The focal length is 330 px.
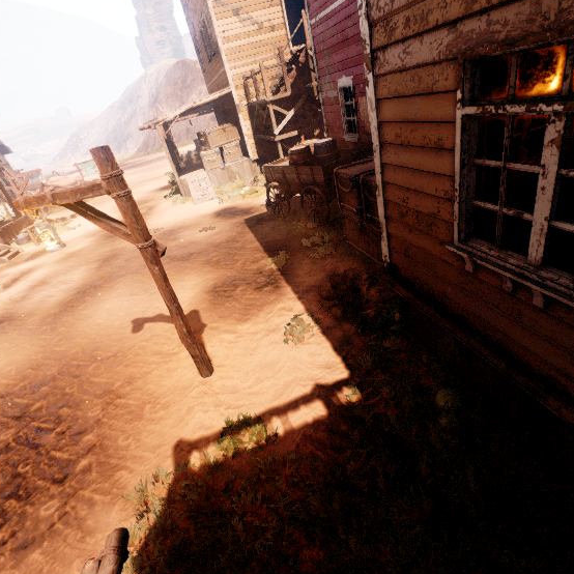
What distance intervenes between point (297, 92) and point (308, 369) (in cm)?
1183

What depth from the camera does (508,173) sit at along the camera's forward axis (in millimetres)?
2398

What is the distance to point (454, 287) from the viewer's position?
3.33 m

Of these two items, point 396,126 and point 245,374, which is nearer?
point 396,126

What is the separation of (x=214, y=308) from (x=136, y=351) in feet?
5.52

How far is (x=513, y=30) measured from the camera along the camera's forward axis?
6.39 feet

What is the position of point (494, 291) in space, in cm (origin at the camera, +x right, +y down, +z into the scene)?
(176, 4, 283)

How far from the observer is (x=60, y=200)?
3918 mm

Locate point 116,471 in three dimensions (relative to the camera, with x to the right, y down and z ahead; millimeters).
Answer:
(-2088, 2263, 4047)

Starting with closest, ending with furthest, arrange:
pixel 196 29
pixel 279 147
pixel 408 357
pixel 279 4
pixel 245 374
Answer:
pixel 408 357 → pixel 245 374 → pixel 279 147 → pixel 279 4 → pixel 196 29

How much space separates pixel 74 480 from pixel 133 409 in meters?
1.05

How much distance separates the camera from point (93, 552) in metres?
3.31

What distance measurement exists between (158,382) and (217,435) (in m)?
1.64

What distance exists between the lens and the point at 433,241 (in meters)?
3.39

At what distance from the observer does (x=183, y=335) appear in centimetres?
467

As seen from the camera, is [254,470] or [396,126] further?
[254,470]

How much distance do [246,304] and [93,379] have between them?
299 cm

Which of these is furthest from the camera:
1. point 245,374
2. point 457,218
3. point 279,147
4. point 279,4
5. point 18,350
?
point 279,4

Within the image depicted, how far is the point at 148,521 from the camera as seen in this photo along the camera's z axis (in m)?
3.42

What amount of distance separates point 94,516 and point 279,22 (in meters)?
18.3

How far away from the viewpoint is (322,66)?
10455 millimetres

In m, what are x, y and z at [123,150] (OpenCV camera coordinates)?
(-32.87, -27.45, 66.16)
